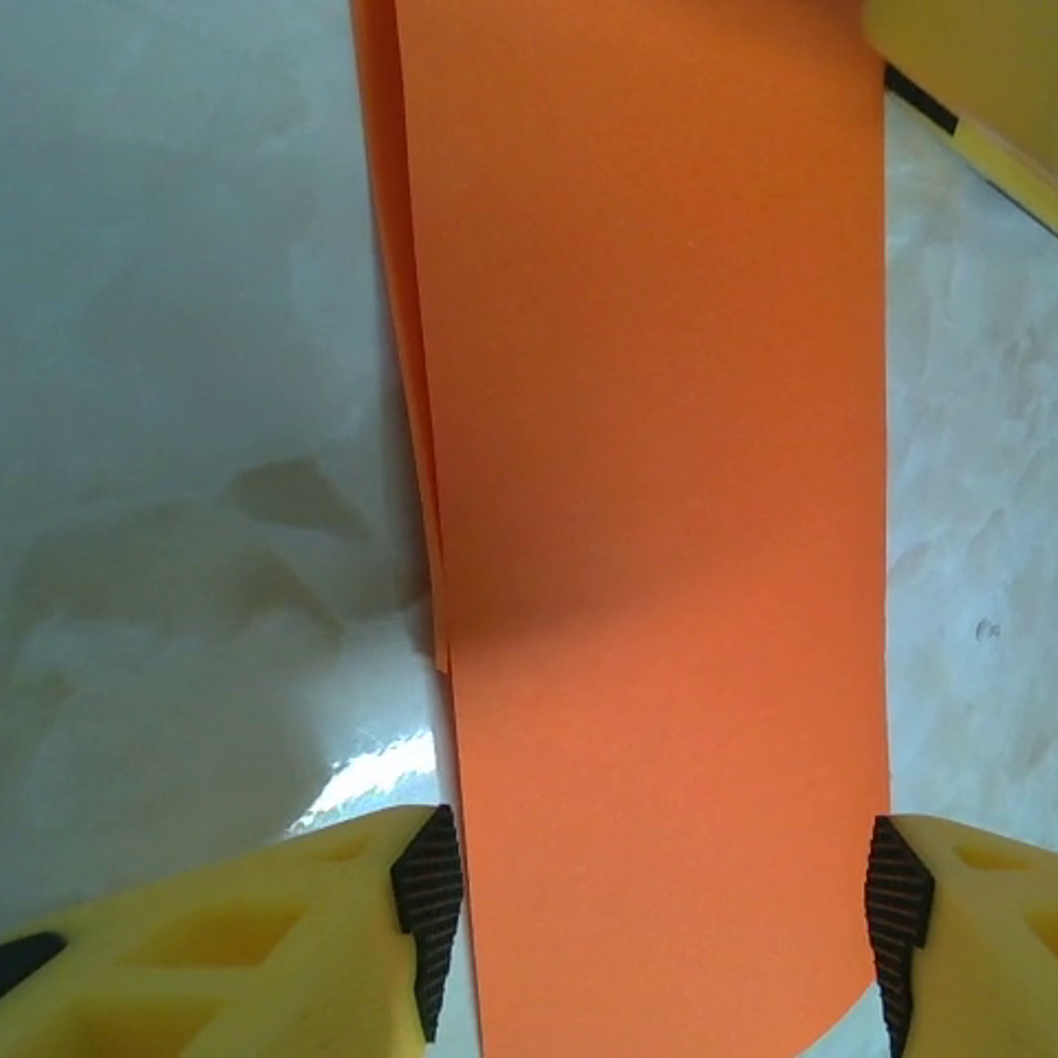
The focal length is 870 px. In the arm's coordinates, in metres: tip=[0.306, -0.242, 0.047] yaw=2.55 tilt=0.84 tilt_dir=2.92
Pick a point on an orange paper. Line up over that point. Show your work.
Orange paper: at (640, 177)
Spot straight below the gripper: (489, 760)
Offset right in the image: about 0.025 m
Offset up in the image: about 0.077 m
Image right, in the arm's axes = (cos(yaw), sin(yaw)) = (cos(2.55), sin(2.55)) = (-0.830, 0.558)
Image up, in the arm's axes = (-sin(yaw), cos(yaw)) = (-0.558, -0.830)
Move = offset right * image right + offset up * image up = 0.025 * (-0.830, 0.558) + 0.077 * (-0.558, -0.830) = (-0.064, -0.050) m
Target = tip + move = (0.306, -0.242) + (-0.064, -0.050) = (0.242, -0.292) m
Distance to move = sqrt((-0.064)^2 + (-0.050)^2) = 0.081 m
Lined up already (within 0.02 m)? 0.081 >= 0.02, so no
